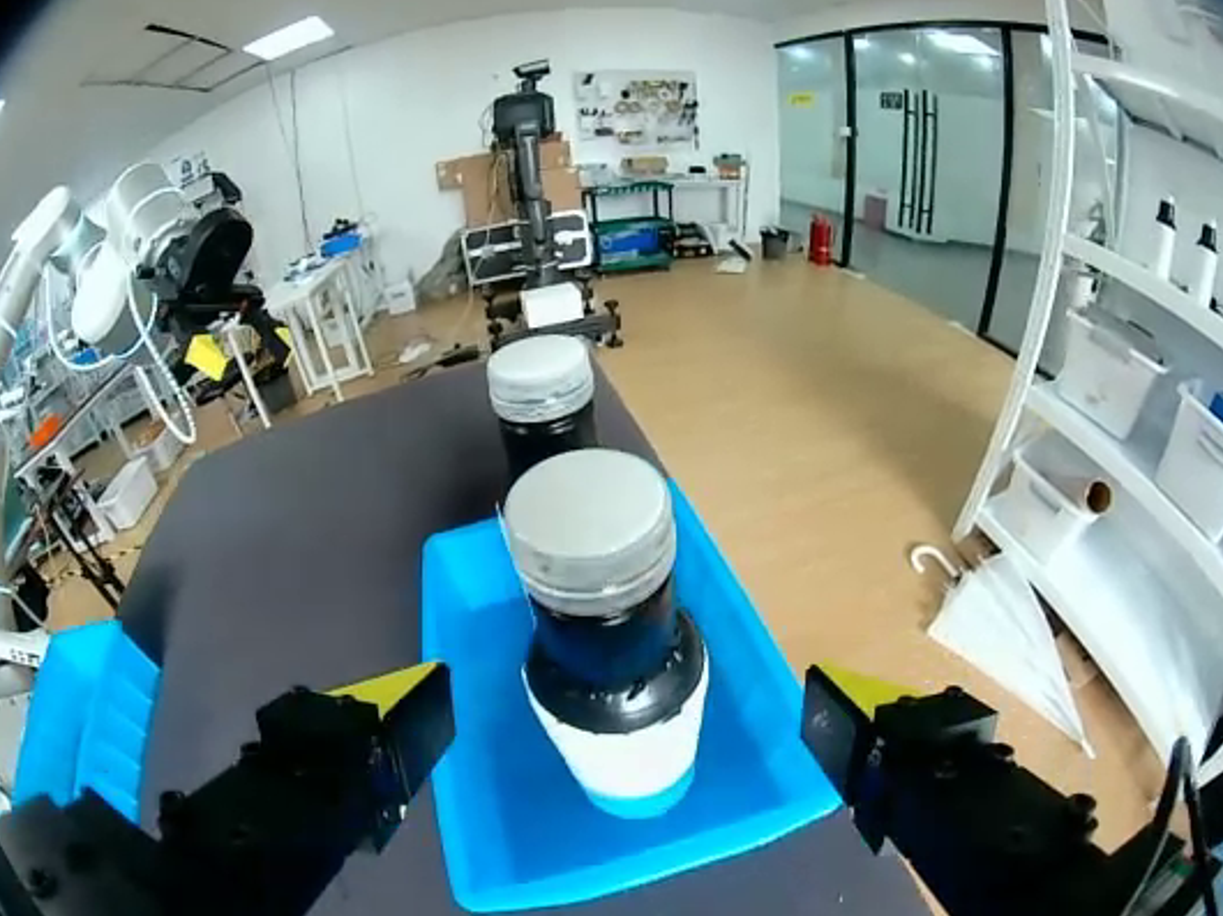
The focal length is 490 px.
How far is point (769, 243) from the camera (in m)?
3.644
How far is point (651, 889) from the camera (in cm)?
18.8
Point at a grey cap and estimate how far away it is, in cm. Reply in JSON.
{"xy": [591, 527], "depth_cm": 10.9}
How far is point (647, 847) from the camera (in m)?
0.205
